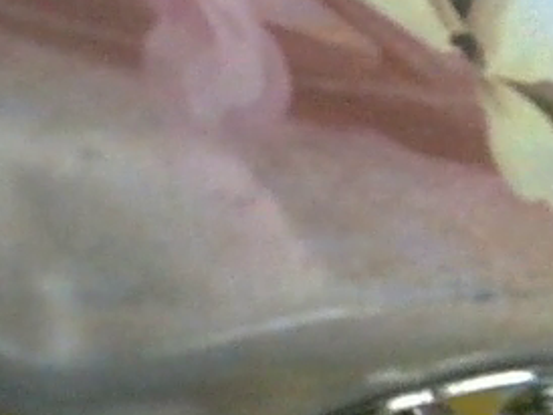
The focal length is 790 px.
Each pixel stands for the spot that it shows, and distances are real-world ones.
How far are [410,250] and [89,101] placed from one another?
0.03 m

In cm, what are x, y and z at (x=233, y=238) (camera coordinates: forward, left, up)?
(5.8, 0.3, -0.2)

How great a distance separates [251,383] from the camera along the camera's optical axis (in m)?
0.06

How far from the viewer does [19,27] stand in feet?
0.17

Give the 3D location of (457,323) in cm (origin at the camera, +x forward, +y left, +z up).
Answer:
(6.8, -1.4, -0.9)

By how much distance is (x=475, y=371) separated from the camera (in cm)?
7.2

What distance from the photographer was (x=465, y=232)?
6.9 cm

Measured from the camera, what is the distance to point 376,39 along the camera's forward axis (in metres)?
0.07

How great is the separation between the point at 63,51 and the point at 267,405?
33 mm

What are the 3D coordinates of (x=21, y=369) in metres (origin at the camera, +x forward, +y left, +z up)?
(0.052, 0.017, -0.011)

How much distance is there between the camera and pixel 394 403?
0.07 m

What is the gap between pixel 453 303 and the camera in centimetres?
6.7

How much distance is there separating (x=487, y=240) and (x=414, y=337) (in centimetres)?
1.1

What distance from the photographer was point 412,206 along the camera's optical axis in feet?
0.22

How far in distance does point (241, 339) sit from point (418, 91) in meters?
0.03

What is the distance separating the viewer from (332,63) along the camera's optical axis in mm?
67
